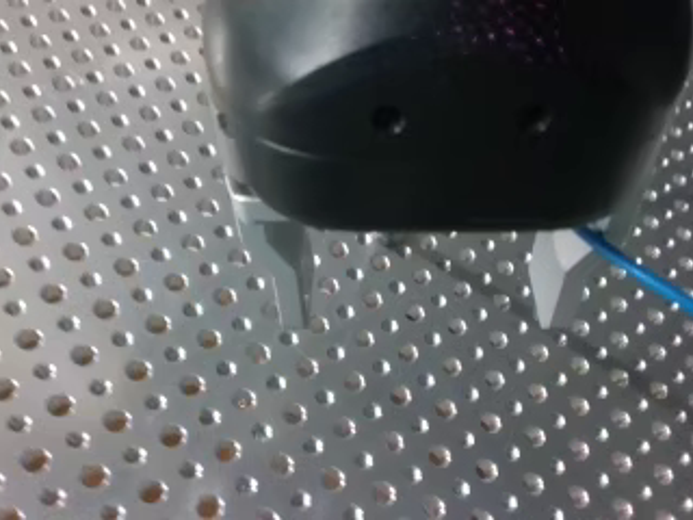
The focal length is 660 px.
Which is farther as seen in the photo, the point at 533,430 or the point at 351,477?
the point at 533,430

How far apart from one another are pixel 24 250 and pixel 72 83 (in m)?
0.09

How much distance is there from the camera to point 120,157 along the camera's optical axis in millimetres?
297

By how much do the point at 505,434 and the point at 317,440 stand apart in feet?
0.26

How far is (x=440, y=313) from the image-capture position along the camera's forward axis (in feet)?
0.96

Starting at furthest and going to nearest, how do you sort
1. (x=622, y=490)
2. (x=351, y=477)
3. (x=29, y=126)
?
(x=29, y=126) → (x=622, y=490) → (x=351, y=477)

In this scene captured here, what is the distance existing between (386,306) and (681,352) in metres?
0.15

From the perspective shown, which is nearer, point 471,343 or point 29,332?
point 29,332

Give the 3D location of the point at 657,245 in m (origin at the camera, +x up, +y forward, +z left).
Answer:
(0.008, 0.345, -0.166)

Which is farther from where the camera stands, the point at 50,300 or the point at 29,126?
the point at 29,126

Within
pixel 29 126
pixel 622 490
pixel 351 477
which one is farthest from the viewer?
pixel 29 126

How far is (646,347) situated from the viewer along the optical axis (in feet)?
1.02

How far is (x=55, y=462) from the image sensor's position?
228mm

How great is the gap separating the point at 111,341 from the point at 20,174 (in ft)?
0.28

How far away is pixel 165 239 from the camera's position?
0.923 ft

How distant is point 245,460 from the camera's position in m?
0.24

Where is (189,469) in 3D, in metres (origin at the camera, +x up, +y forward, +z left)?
(-0.075, 0.237, 0.056)

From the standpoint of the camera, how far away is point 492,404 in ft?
0.91

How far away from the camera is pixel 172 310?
265 millimetres

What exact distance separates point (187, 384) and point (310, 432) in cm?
5.0

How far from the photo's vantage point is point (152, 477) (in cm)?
23.2

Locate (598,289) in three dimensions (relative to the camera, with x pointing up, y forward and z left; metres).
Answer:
(-0.014, 0.321, -0.125)
